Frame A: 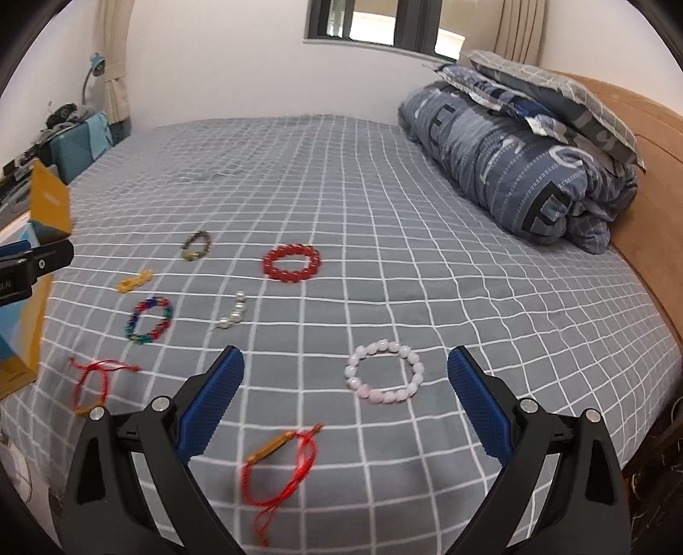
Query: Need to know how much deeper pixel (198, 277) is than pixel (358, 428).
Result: Approx. 10.6 cm
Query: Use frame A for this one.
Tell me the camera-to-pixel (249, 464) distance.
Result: Approx. 15.3 cm
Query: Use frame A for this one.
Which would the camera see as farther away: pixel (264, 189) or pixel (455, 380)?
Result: Pixel (264, 189)
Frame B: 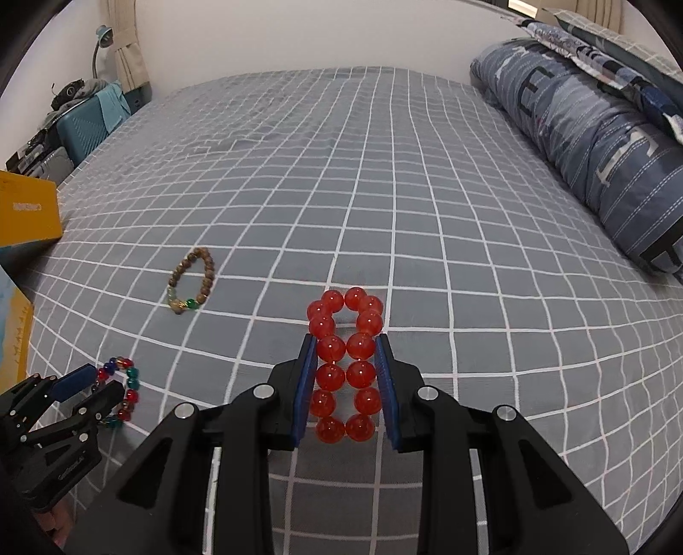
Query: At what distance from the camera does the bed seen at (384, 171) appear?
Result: Approx. 35.7 cm
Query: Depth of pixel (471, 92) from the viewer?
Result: Approx. 67.0 cm
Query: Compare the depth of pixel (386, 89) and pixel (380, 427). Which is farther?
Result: Pixel (386, 89)
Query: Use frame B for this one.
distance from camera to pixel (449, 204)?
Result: Approx. 30.0 cm
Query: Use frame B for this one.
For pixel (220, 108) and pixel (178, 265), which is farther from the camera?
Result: Pixel (220, 108)
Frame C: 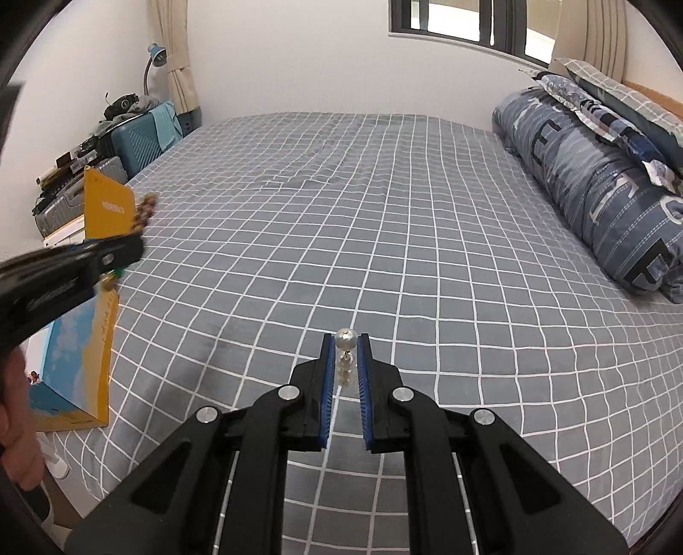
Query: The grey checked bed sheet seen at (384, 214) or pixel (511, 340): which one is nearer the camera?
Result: Pixel (511, 340)
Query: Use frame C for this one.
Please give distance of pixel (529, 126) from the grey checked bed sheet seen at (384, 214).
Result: Approx. 62.6 cm
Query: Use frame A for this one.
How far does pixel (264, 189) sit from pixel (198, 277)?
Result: Approx. 31.8 cm
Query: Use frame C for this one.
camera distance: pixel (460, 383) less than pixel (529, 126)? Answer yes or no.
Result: Yes
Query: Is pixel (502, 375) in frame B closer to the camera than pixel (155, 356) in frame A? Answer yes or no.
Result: Yes
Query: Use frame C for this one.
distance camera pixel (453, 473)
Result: Approx. 4.3 cm
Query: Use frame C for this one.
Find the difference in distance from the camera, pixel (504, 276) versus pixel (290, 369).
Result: Approx. 10.2 cm
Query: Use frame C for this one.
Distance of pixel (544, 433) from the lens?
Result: Approx. 18.4 cm
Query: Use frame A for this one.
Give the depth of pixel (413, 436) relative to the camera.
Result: Approx. 19.2 cm
